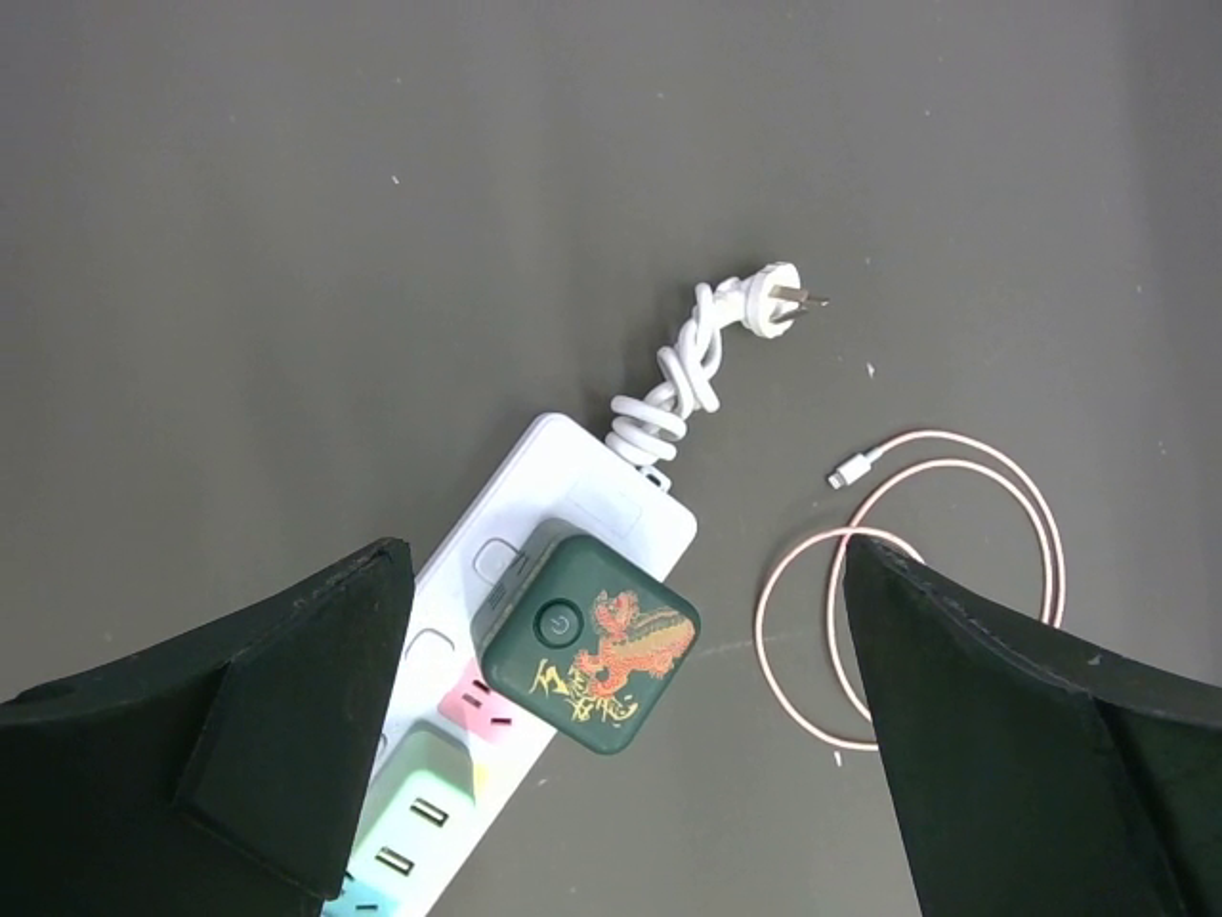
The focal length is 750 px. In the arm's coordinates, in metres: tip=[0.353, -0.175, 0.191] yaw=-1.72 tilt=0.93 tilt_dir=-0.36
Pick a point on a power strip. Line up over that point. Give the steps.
Power strip: pixel (558, 476)
Where the gripper would land: (538, 524)
Gap right in the image ≈ 0.010 m
Gap up in the image ≈ 0.018 m
Image right, in the arm's axes = (cos(yaw), sin(yaw)) = (cos(-1.72), sin(-1.72)) = (-0.149, -0.989)
Image up, in the arm's axes = (-sin(yaw), cos(yaw)) = (0.989, -0.149)
Move = gap right × image right + gap up × image up = 0.010 × (-0.149, -0.989) + 0.018 × (0.989, -0.149) = (0.016, -0.013) m
Target = tip + move = (0.353, -0.175) + (0.016, -0.013) = (0.369, -0.188) m
Length of the move = √(0.016² + (-0.013)²) = 0.021 m
Already lined up (within 0.02 m)? 0.021 ≥ 0.02, so no
